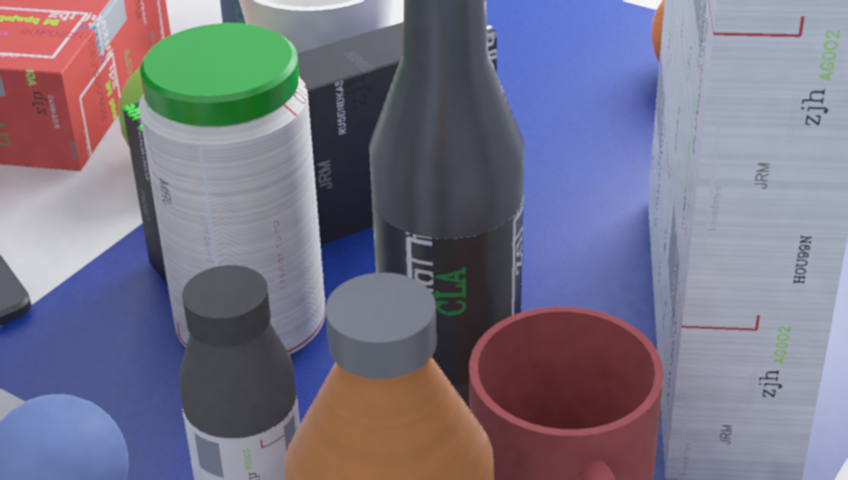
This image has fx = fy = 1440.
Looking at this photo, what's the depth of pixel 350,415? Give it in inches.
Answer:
About 15.6 inches.
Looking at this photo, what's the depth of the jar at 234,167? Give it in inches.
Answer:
About 23.3 inches.
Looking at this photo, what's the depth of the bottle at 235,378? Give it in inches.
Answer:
About 20.0 inches.
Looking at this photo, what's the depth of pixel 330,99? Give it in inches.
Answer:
About 27.2 inches.
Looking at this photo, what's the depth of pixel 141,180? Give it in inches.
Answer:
About 27.1 inches.
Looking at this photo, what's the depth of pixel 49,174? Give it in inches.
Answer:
About 31.4 inches.
